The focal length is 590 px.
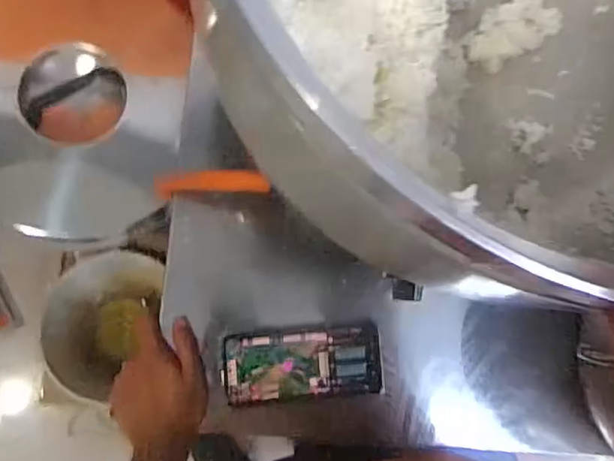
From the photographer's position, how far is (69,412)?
1.29m

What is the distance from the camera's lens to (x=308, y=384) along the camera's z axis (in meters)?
0.60

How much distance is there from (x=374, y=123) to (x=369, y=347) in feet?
1.08

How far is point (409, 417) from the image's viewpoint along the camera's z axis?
0.61 m

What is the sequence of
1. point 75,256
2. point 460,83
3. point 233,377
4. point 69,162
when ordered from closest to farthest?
point 460,83 < point 233,377 < point 75,256 < point 69,162

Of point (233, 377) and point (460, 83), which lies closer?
point (460, 83)

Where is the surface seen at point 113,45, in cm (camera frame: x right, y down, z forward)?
(-41.0, -39.3, 124.9)

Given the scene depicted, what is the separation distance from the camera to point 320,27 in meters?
0.34

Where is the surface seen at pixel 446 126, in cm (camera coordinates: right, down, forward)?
(10.6, -7.9, 44.7)

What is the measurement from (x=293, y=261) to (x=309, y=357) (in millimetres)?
100

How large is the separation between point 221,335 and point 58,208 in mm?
970

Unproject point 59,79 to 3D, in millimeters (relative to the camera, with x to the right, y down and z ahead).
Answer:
(-357, -218, 849)

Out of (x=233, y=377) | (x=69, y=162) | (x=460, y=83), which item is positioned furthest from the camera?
(x=69, y=162)

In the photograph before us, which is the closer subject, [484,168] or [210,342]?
[484,168]

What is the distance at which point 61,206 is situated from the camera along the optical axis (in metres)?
1.41

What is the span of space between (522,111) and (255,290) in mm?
307

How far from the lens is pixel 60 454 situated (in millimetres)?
1269

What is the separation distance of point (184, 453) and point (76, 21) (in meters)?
0.94

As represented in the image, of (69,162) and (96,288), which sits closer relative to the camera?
(96,288)

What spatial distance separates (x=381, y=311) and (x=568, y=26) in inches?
12.52

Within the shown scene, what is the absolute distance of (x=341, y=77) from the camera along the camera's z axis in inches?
13.11

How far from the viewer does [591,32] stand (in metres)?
0.48

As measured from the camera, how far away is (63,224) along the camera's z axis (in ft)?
4.62
